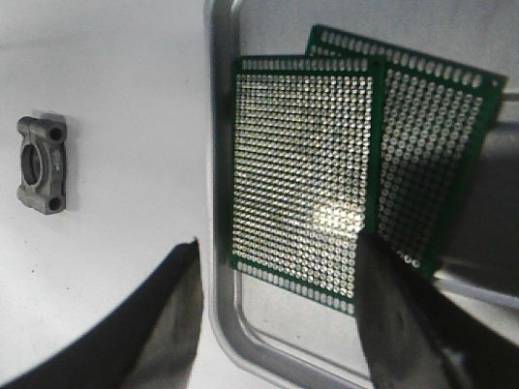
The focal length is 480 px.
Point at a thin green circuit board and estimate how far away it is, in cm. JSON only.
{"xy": [308, 113], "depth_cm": 15.6}
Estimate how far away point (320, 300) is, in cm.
15.9
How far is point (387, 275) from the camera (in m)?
0.092
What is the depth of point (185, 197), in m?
0.207
